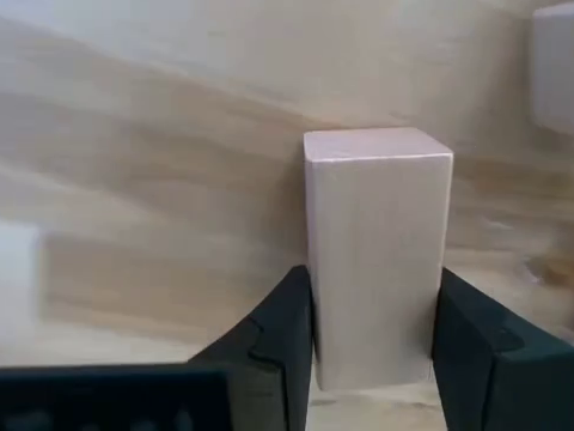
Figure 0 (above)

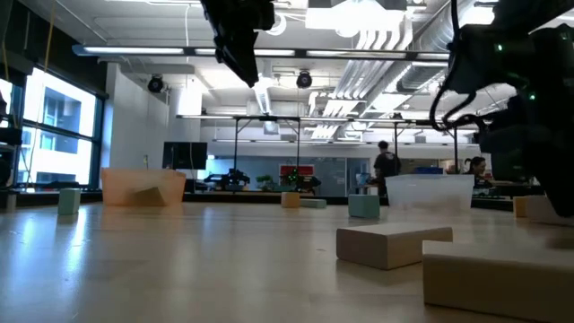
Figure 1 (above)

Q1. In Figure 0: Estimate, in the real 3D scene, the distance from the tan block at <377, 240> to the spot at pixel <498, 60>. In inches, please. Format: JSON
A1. {"result_in": 2.4}

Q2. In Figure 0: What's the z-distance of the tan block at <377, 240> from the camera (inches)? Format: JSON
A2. {"result_in": 3.2}

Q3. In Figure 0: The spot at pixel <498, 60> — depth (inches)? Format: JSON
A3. {"result_in": 3.8}

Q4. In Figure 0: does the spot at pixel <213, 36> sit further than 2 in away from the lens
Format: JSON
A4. {"result": true}

